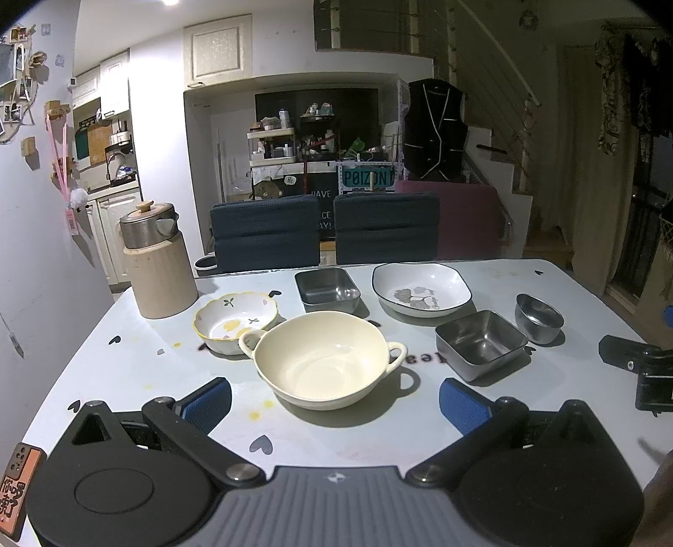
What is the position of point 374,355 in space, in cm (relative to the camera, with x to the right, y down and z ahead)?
(5.3, 11.5, 43.1)

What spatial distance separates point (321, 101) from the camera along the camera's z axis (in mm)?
2222

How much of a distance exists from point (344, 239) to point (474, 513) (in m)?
1.074

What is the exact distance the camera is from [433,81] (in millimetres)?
1783

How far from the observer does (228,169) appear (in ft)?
8.032

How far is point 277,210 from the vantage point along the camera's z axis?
104.9 centimetres

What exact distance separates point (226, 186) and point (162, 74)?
113.4cm

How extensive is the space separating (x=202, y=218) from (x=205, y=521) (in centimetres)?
240.3

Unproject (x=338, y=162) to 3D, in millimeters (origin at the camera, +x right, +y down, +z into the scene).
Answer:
(12, -776, 2103)

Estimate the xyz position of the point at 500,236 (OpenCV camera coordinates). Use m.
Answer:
(1.356, -0.340, 2.369)

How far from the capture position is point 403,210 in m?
1.084

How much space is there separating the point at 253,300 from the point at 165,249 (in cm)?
20.3

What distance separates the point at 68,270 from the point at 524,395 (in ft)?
4.460

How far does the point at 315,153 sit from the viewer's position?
2.135 meters

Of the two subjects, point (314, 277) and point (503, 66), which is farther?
point (503, 66)

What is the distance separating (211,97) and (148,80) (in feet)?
1.846

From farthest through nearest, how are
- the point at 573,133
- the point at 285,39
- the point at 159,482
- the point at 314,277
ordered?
the point at 573,133, the point at 285,39, the point at 314,277, the point at 159,482

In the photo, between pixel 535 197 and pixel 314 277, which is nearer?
pixel 314 277

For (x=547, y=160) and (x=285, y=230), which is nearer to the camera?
(x=285, y=230)

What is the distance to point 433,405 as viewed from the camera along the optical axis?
1.236ft

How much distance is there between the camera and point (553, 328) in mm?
441

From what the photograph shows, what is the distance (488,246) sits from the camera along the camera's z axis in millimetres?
2168

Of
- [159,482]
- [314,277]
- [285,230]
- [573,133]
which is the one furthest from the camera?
[573,133]
